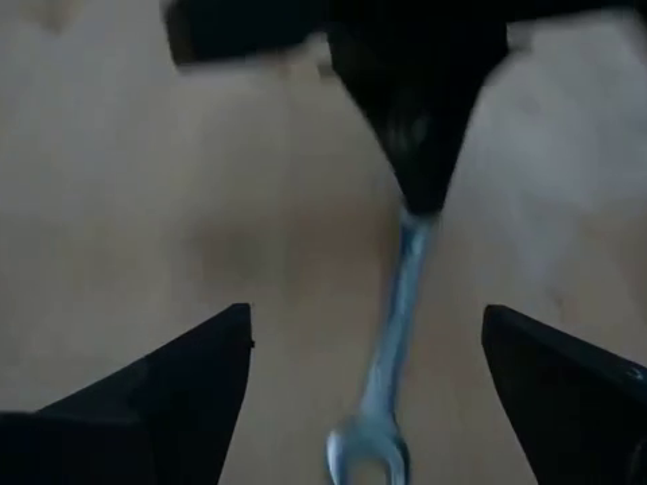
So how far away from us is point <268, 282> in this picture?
Approx. 0.177 metres
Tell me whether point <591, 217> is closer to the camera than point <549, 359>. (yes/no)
No
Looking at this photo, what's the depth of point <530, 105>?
Approx. 0.295 metres
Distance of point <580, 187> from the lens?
Approx. 0.254 metres
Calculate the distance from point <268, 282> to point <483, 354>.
Approx. 0.092 metres
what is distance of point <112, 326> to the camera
Approx. 0.154 metres
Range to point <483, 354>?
Approx. 0.177 metres
